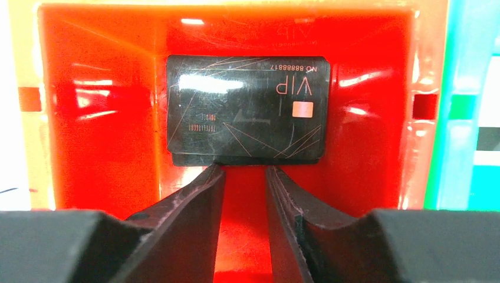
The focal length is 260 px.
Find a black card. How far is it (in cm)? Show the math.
Location: (249, 101)
Endpoints: (168, 106), (326, 108)
Apparent span = sqrt((326 - 168)^2 + (108 - 106)^2) = 158 px
Physical span ≈ 8.5 cm
Depth = focal length * physical span / apparent span = 260 * 8.5 / 158 = 14.0 cm
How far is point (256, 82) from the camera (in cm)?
13.5
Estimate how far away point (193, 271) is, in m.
0.082
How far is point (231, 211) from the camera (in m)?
0.155
